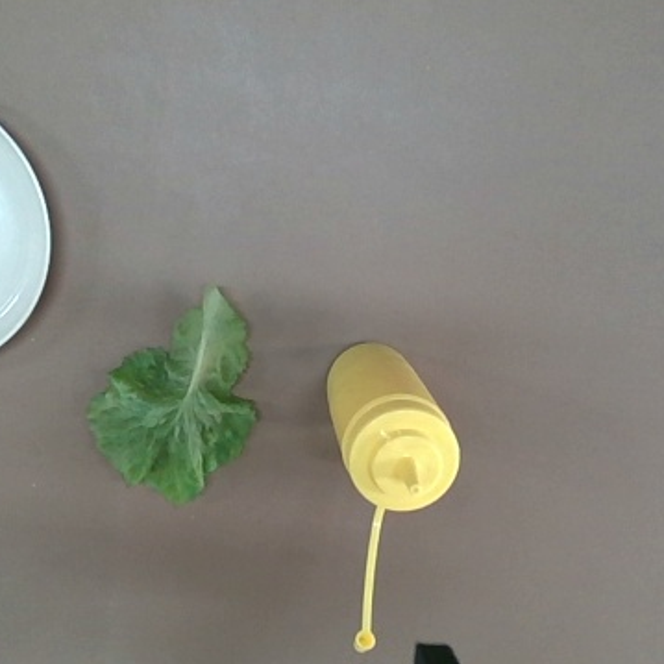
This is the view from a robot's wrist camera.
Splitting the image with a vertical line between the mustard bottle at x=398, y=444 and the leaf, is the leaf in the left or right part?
left
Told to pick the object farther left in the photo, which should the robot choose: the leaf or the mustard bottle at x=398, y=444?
the leaf
